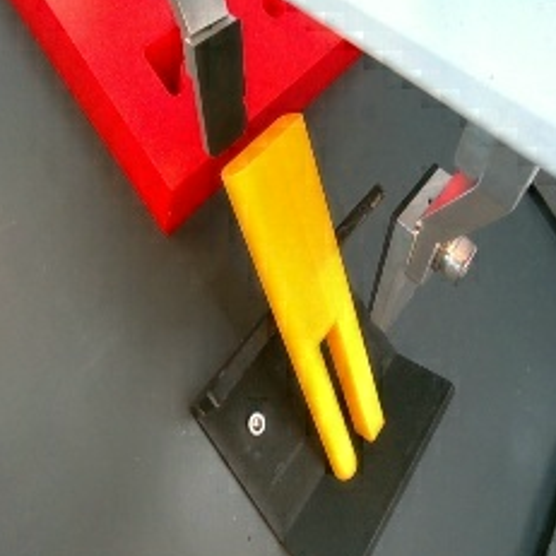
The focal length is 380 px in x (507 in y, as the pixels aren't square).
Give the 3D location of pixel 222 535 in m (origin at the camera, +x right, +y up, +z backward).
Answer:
(-0.030, -0.106, -0.205)

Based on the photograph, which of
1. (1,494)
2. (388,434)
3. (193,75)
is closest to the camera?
(193,75)

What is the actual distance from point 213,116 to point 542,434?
12.16 inches

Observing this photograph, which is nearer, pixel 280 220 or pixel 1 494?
pixel 280 220

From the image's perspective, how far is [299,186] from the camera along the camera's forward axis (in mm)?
157

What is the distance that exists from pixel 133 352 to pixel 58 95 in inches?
5.09

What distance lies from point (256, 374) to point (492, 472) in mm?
186

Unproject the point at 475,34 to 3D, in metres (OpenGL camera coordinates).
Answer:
(0.036, 0.033, -0.068)

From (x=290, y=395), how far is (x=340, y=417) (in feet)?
0.12

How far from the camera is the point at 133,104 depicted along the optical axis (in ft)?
0.63

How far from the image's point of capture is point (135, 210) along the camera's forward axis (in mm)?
229

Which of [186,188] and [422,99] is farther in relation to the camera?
[422,99]

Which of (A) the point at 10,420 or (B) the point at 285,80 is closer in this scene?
(A) the point at 10,420

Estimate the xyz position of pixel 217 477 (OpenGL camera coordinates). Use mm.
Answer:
(-34, -85, -211)

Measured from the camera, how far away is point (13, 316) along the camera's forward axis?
0.644 ft

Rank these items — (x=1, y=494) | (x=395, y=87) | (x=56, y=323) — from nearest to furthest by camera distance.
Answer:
(x=1, y=494)
(x=56, y=323)
(x=395, y=87)

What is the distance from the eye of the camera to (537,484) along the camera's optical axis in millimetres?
281

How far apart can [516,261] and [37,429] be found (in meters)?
0.36

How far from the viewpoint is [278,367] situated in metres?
0.23

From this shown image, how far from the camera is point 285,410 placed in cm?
22.4

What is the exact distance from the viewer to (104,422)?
199 millimetres

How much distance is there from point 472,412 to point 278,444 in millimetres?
156

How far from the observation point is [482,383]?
285 mm
